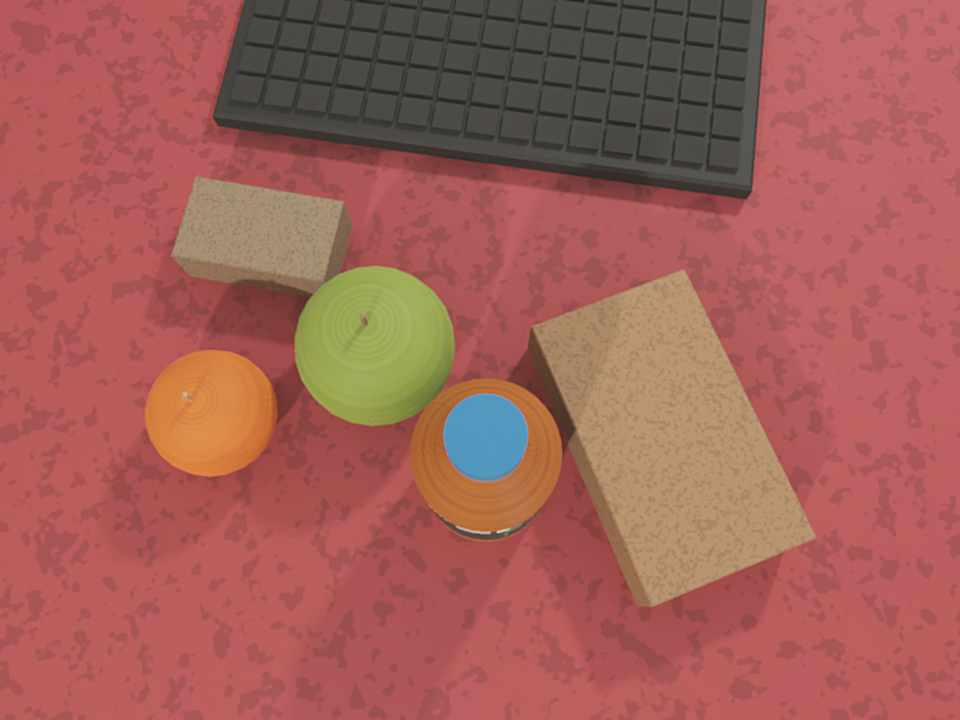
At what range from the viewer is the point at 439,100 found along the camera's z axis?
1.495ft

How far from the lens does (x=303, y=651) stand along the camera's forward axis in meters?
0.392

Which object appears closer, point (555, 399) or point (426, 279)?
point (555, 399)

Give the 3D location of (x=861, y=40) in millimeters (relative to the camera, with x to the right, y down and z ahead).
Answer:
(225, -188, 480)

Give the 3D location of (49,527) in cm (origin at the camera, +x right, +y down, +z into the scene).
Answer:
(-21.6, 8.4, 40.9)

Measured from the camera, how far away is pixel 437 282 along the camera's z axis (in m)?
0.442

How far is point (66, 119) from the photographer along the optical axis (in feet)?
1.543

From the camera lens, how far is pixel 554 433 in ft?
1.069

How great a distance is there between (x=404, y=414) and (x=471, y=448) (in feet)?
0.324

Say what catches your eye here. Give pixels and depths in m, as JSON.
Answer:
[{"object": "box", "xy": [262, 237], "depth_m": 0.417}, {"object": "keyboard", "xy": [513, 83], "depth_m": 0.455}]

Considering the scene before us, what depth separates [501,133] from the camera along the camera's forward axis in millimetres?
447

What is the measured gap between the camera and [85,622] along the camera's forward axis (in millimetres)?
396

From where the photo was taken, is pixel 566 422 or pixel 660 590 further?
pixel 566 422

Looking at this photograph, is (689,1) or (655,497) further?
(689,1)

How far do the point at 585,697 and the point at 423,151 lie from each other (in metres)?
0.297

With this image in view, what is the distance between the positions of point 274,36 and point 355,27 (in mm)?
46

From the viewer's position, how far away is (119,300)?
44.0 cm

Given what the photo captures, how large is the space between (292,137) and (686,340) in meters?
0.249
